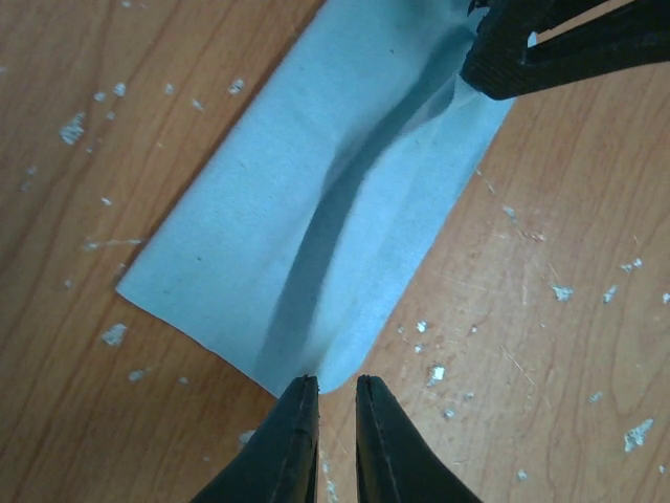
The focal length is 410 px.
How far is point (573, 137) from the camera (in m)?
0.132
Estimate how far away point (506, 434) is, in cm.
12.5
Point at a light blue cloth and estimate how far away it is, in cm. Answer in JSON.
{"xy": [283, 262], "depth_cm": 11.6}
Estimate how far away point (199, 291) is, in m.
0.113
